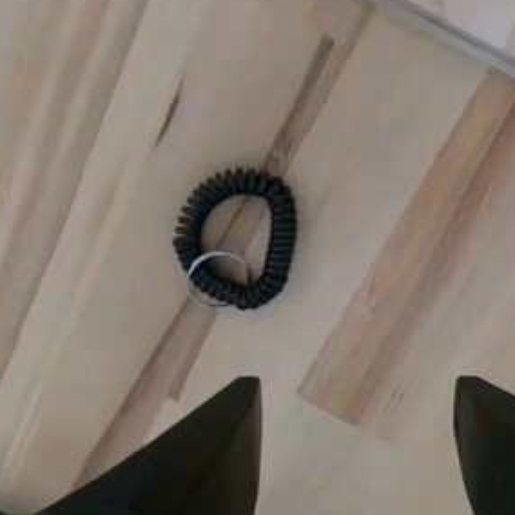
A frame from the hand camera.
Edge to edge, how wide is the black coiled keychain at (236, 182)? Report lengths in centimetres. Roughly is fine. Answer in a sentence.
For the black coiled keychain at (236, 182), the width is 4 centimetres.
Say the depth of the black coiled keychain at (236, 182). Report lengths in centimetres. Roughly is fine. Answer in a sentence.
Measured from the camera, the black coiled keychain at (236, 182) is 21 centimetres away.
